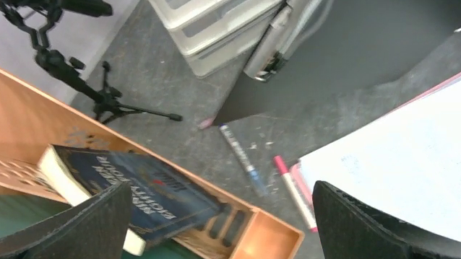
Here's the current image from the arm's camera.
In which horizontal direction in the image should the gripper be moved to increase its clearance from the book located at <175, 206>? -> right
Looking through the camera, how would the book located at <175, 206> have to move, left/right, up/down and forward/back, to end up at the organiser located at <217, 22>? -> right by 1.9 inches, up by 10.0 inches, forward by 3.0 inches
